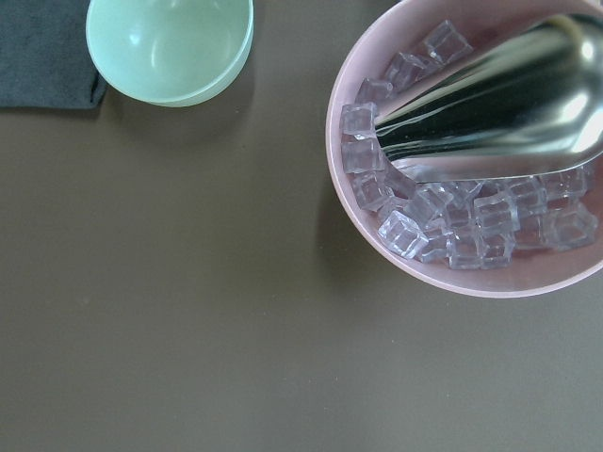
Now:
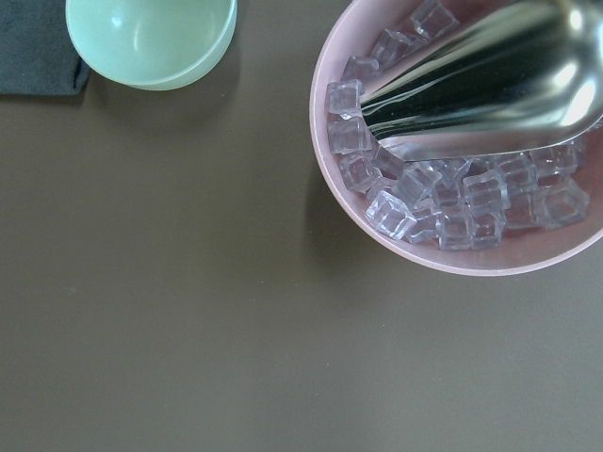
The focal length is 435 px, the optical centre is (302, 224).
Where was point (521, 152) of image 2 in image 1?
[532, 175]
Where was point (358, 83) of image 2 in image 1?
[373, 105]
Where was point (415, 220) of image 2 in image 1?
[426, 240]
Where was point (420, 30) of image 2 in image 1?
[434, 54]
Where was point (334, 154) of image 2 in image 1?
[348, 174]
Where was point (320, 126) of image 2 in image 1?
[335, 146]
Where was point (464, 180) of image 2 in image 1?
[475, 201]
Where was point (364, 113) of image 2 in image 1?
[378, 134]
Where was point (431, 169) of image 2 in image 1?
[442, 189]
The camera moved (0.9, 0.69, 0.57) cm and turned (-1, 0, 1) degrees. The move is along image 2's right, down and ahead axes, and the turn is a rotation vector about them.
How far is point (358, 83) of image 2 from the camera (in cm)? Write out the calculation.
Match in image 1: (373, 105)
Lens distortion: small
With the camera's turn undone = (373, 105) rotated by (1, 0, -1) degrees = (371, 96)
Disparity in x = 371 − 358 = 13 px
Pixels from centre = 371 − 302 = 69 px
Depth = (focal length × move right − pixels from centre × move ahead) ÷ disparity = (435 × 0.9 − 69 × 0.57) ÷ 13 = (391.5 − 39.33) ÷ 13 = 352.17 ÷ 13 = 27.1 cm
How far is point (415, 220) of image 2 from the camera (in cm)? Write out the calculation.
Match in image 1: (426, 240)
Lens distortion: small
With the camera's turn undone = (426, 240) rotated by (1, 0, -1) degrees = (426, 230)
Disparity in x = 426 − 415 = 11 px
Pixels from centre = 426 − 302 = 124 px
Depth = (focal length × move right − pixels from centre × move ahead) ÷ disparity = (435 × 0.9 − 124 × 0.57) ÷ 11 = (391.5 − 70.68) ÷ 11 = 320.82 ÷ 11 = 29.2 cm
